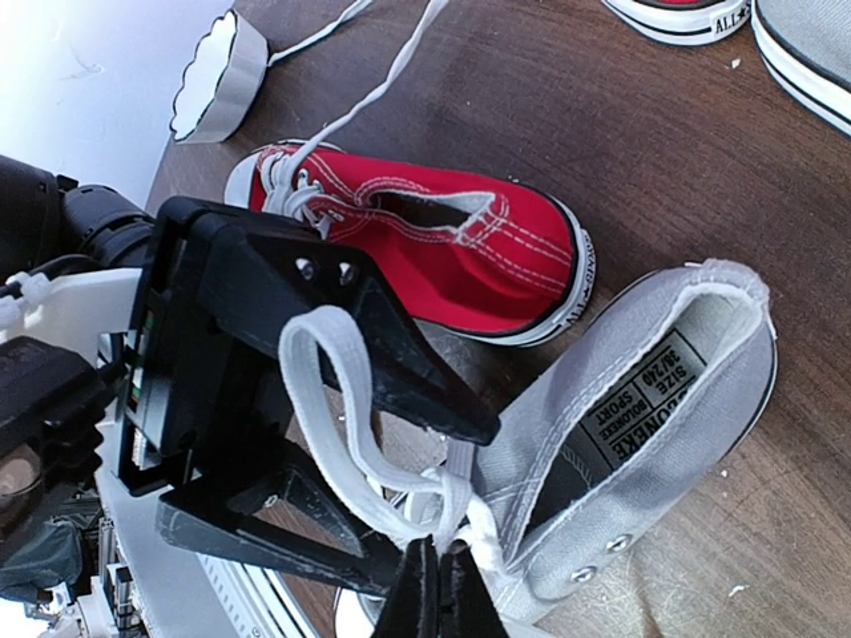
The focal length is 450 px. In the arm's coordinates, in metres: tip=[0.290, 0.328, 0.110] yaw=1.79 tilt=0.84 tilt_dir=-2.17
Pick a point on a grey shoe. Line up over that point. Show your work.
Grey shoe: at (666, 382)
Where the gripper would land: (483, 535)
Offset right in the image ~ 0.041 m
Offset up in the image ~ 0.038 m
Image right, in the arm's axes = (cos(yaw), sin(yaw)) = (cos(1.79), sin(1.79)) = (-0.217, 0.976)
Image up, in the arm's axes = (-sin(yaw), cos(yaw)) = (-0.976, -0.217)
Move = offset right * image right + offset up * image up = 0.041 * (-0.217, 0.976) + 0.038 * (-0.976, -0.217) = (-0.046, 0.032) m
Goal = tip + move = (0.290, 0.328) + (-0.046, 0.032) = (0.244, 0.360) m
Length of the move = sqrt((-0.046)**2 + 0.032**2) = 0.056 m
Already lined up (within 0.02 m)? 0.056 >= 0.02, so no
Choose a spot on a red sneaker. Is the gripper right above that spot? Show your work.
Red sneaker: at (486, 258)
Where the gripper would land: (483, 535)
Offset right in the image ~ -0.004 m
Offset up in the image ~ 0.076 m
Image right, in the arm's axes = (cos(yaw), sin(yaw)) = (cos(1.79), sin(1.79)) = (-0.217, 0.976)
Image up, in the arm's axes = (-sin(yaw), cos(yaw)) = (-0.976, -0.217)
Move = offset right * image right + offset up * image up = -0.004 * (-0.217, 0.976) + 0.076 * (-0.976, -0.217) = (-0.073, -0.020) m
Goal = tip + move = (0.290, 0.328) + (-0.073, -0.020) = (0.217, 0.308) m
Length of the move = sqrt((-0.073)**2 + (-0.020)**2) = 0.076 m
Lined up (within 0.02 m)? 0.076 >= 0.02, so no
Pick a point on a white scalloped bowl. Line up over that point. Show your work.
White scalloped bowl: at (222, 79)
Where the gripper would land: (483, 535)
Offset right in the image ~ -0.246 m
Offset up in the image ~ 0.289 m
Image right, in the arm's axes = (cos(yaw), sin(yaw)) = (cos(1.79), sin(1.79)) = (-0.217, 0.976)
Image up, in the arm's axes = (-sin(yaw), cos(yaw)) = (-0.976, -0.217)
Move = offset right * image right + offset up * image up = -0.246 * (-0.217, 0.976) + 0.289 * (-0.976, -0.217) = (-0.229, -0.303) m
Goal = tip + move = (0.290, 0.328) + (-0.229, -0.303) = (0.061, 0.025) m
Length of the move = sqrt((-0.229)**2 + (-0.303)**2) = 0.380 m
Already lined up (within 0.02 m)? 0.380 >= 0.02, so no
